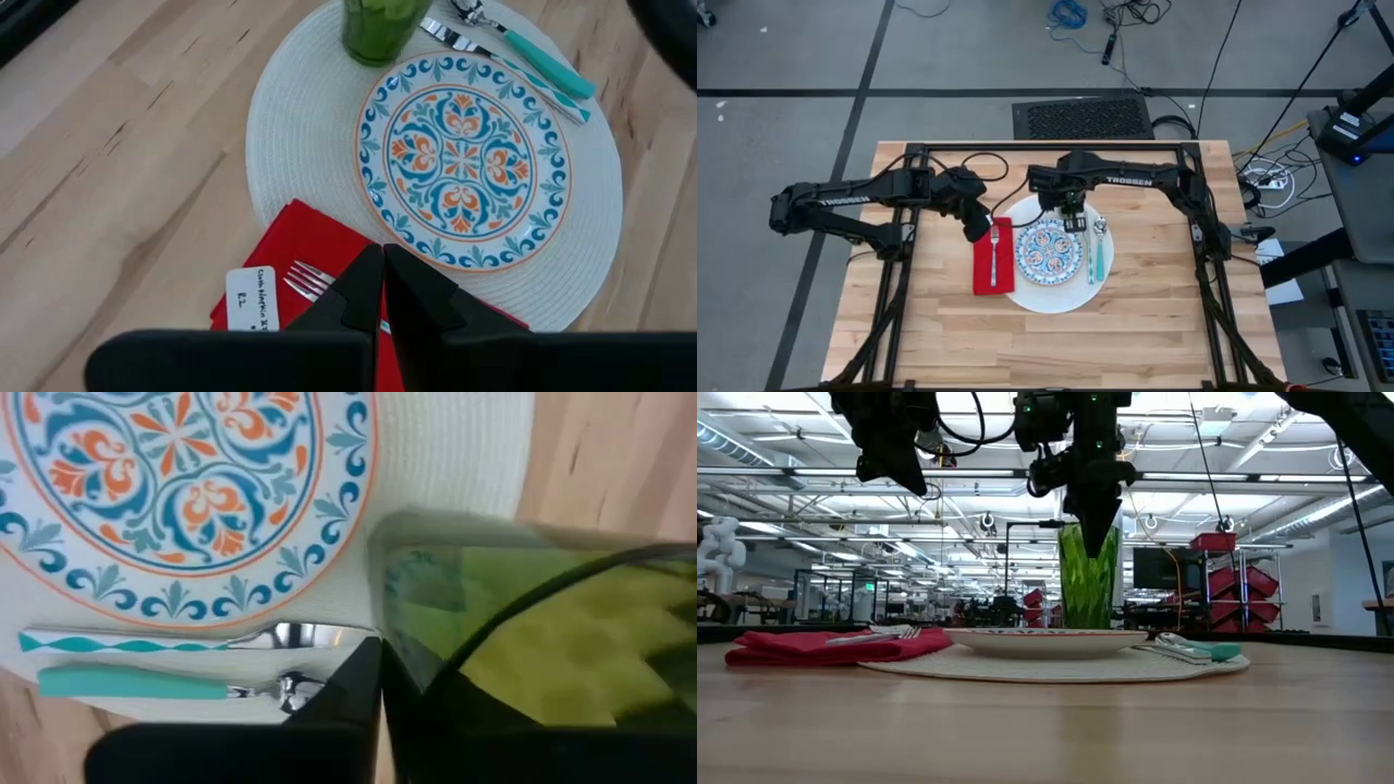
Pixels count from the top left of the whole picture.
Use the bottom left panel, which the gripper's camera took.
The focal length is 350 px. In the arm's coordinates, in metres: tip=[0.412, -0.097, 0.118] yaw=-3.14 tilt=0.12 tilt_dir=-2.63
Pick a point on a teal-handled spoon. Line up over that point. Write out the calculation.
Teal-handled spoon: at (130, 681)
Where the gripper would land: (349, 566)
Gap right in the image ≈ -0.138 m
Gap up in the image ≈ -0.069 m
Image right, in the arm's axes = (cos(yaw), sin(yaw)) = (cos(-3.14), sin(-3.14)) = (-1.000, -0.002)
Image up, in the arm's axes = (-sin(yaw), cos(yaw)) = (0.002, -1.000)
Move = gap right × image right + gap up × image up = -0.138 × (-1.000, -0.002) + (-0.069) × (0.002, -1.000) = (0.138, 0.069) m
Goal = tip + move = (0.412, -0.097) + (0.138, 0.069) = (0.550, -0.028) m
Distance to move = √(0.138² + 0.069²) = 0.154 m
Lined up to begin with (within 0.02 m)? 0.154 ≥ 0.02, so no
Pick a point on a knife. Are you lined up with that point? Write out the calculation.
Knife: at (163, 642)
Where the gripper would land: (349, 566)
Gap right in the image ≈ -0.113 m
Gap up in the image ≈ -0.043 m
Image right, in the arm's axes = (cos(yaw), sin(yaw)) = (cos(-3.14), sin(-3.14)) = (-1.000, -0.002)
Image up, in the arm's axes = (-sin(yaw), cos(yaw)) = (0.002, -1.000)
Move = gap right × image right + gap up × image up = -0.113 × (-1.000, -0.002) + (-0.043) × (0.002, -1.000) = (0.113, 0.043) m
Goal = tip + move = (0.412, -0.097) + (0.113, 0.043) = (0.525, -0.054) m
Distance to move = √(0.113² + 0.043²) = 0.121 m
Lined up (within 0.02 m)? 0.121 ≥ 0.02, so no
